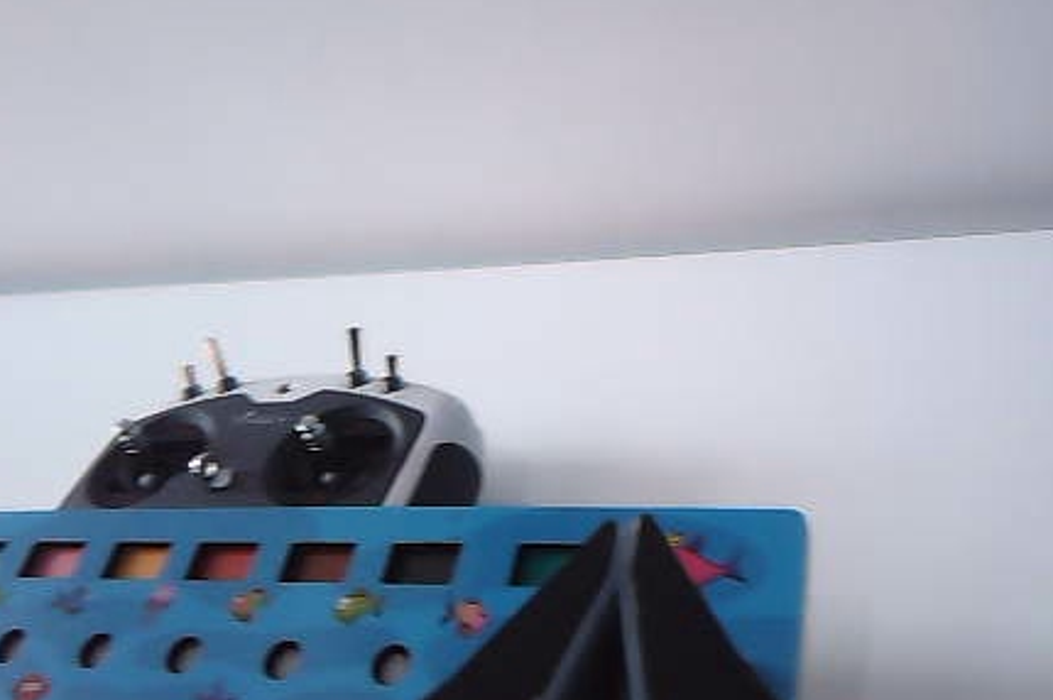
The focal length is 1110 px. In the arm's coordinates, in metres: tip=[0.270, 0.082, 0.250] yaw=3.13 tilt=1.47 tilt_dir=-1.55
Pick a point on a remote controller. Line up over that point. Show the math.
Remote controller: pixel (275, 451)
Where the gripper would land: below the image
Error right in the image ~ -0.183 m
Error up in the image ~ 0.248 m
Image right, in the arm's axes = (cos(yaw), sin(yaw)) = (cos(3.13), sin(3.13)) = (-1.000, 0.012)
Image up, in the arm's axes = (-sin(yaw), cos(yaw)) = (-0.012, -1.000)
Move = error right * image right + error up * image up = -0.183 * (-1.000, 0.012) + 0.248 * (-0.012, -1.000) = (0.180, -0.250) m
New position = tip + move = (0.270, 0.082) + (0.180, -0.250) = (0.450, -0.168) m
Distance to move = sqrt(0.180**2 + (-0.250)**2) = 0.308 m
Lined up before the move (within 0.02 m)? 0.308 >= 0.02, so no
